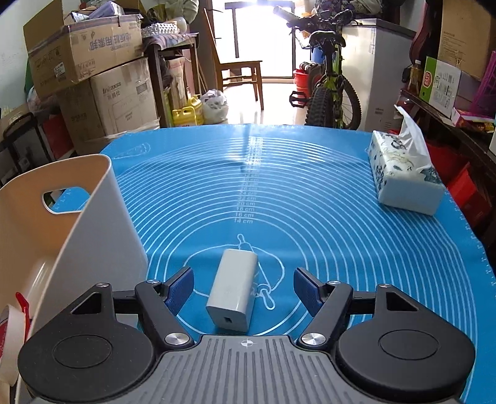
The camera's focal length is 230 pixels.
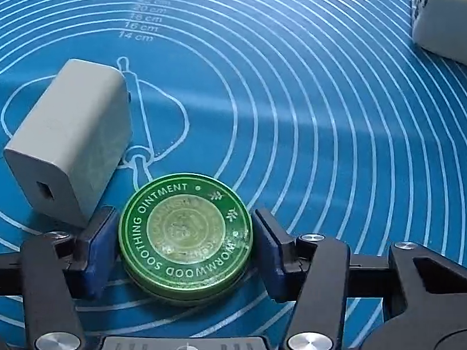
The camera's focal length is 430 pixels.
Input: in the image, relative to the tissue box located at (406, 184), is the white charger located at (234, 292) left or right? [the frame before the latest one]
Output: left
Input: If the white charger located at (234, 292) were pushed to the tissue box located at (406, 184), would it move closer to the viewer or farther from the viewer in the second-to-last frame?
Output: farther
